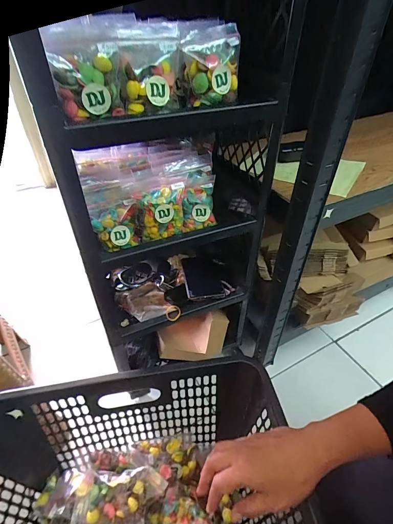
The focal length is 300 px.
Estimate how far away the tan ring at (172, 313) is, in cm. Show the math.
Endpoints: (173, 305), (173, 322)
Physical span ≈ 3.3 cm
Apparent span = 322 - 305 = 17 px
Distance from the camera = focal length · physical span / apparent span = 300 · 3.3 / 17 = 58.2 cm
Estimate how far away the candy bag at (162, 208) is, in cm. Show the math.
Endpoints: (162, 185), (162, 239)
Physical span ≈ 8.2 cm
Apparent span = 239 - 185 = 54 px
Distance from the camera = focal length · physical span / apparent span = 300 · 8.2 / 54 = 45.6 cm
